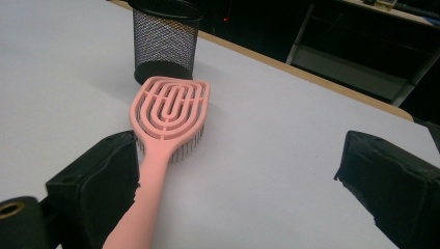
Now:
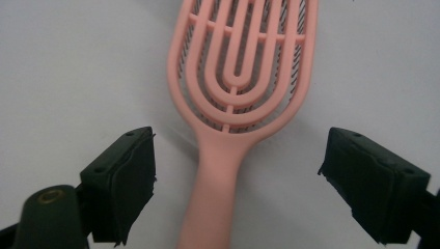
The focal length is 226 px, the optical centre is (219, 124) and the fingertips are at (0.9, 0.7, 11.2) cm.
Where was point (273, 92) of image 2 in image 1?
[189, 120]
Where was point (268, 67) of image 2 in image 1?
[184, 111]
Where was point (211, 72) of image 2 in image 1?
[154, 113]
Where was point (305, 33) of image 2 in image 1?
[203, 96]
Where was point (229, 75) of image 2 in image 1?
[164, 114]
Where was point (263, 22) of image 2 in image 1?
[183, 95]
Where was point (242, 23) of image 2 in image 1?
[172, 96]
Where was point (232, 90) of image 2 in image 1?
[166, 121]
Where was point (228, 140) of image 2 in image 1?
[163, 143]
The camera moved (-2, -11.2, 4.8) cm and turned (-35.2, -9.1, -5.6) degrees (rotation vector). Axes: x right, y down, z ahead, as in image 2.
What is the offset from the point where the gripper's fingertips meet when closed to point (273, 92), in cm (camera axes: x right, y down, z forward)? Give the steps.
Same point in image 1: (189, 120)
Lens distortion: small
Without the rotation = (189, 120) rotated by (35.2, 9.1, 5.6) degrees = (232, -43)
Disparity in y = -43 - 92 = -135 px
Pixels from centre = -43 - 124 = -167 px
Depth = (focal length * move down - pixels from centre * move ahead) / disparity = (226 * (-11.2) - (-167) * 4.8) / (-135) = (-2531.2 - (-801.6)) / (-135) = -1729.6 / (-135) = 12.8 cm
Right of the camera = (x - centre x) * depth / focal length = (273 - 219) * 12.8 / 226 = 3.1 cm
Down from the camera = (y - centre y) * depth / focal length = (92 - 124) * 12.8 / 226 = -1.8 cm
From the fingertips = (right, down, depth) - fingertips = (3.1, -1.8, 12.8) - (0.9, 0.7, 11.2) = (2.2, -2.5, 1.6) cm
Between the fingers? no
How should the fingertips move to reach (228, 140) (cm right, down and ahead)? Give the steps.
Same point in image 1: (163, 143)
Lens distortion: small
Without the rotation = (163, 143) rotated by (35.2, 9.1, 5.6) degrees = (201, -12)
Disparity in y = -12 - 140 = -152 px
Pixels from centre = -12 - 124 = -136 px
Depth = (focal length * move down - pixels from centre * move ahead) / disparity = (226 * (-11.2) - (-136) * 4.8) / (-152) = (-2531.2 - (-652.8)) / (-152) = -1878.4 / (-152) = 12.4 cm
Right of the camera = (x - centre x) * depth / focal length = (228 - 219) * 12.4 / 226 = 0.5 cm
Down from the camera = (y - centre y) * depth / focal length = (140 - 124) * 12.4 / 226 = 0.9 cm
From the fingertips = (right, down, depth) - fingertips = (0.5, 0.9, 12.4) - (0.9, 0.7, 11.2) = (-0.4, 0.2, 1.2) cm
Between the fingers? maybe
